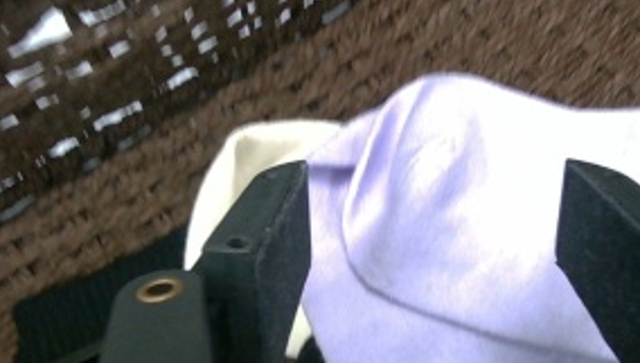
Who's farther from the camera here, the spot at (345, 251) or the spot at (240, 19)? -> the spot at (240, 19)
Has the spot at (100, 321) got more than 7 centimetres of space between it and the camera? (yes/no) -> yes
Tell me the distance from the viewpoint to the spot at (555, 10). Write numbers in words. -> nineteen centimetres
Would the spot at (210, 131) be more than 40 centimetres from the camera in this shot? (yes/no) -> no
What's the distance to the spot at (332, 64) from the camera position? Write numbers in words. -> twenty centimetres
The spot at (100, 321) to the spot at (240, 19), how far? Write numbers in words. -> twelve centimetres
Distance of the spot at (494, 5) from camera < 10 centimetres? (yes/no) -> no
